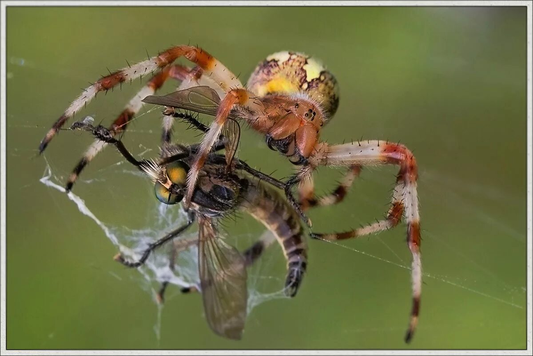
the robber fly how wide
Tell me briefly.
Probably around 13 mm.

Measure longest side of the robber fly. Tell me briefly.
around 20 mm

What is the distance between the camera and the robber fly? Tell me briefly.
Maybe 50 mm.

